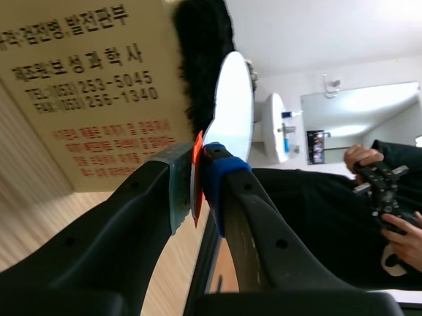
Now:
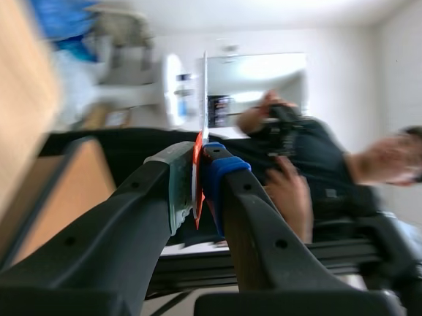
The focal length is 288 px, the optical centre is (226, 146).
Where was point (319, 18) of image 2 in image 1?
out of view
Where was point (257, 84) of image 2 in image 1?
[361, 116]
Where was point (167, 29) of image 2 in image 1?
[270, 71]
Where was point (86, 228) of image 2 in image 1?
on the gripper
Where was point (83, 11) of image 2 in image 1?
hidden
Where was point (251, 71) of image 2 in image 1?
[355, 105]
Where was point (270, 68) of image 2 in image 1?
[377, 101]
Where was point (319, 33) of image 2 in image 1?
out of view
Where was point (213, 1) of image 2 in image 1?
[317, 40]
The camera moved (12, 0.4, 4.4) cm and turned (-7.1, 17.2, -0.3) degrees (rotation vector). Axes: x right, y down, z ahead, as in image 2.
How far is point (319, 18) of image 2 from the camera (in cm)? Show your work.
In image 1: out of view, so can't triangulate
Estimated depth ~ 213.7 cm
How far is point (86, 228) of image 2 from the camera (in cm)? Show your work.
In image 1: it moves with the camera, so can't triangulate
Estimated depth ~ 6.7 cm
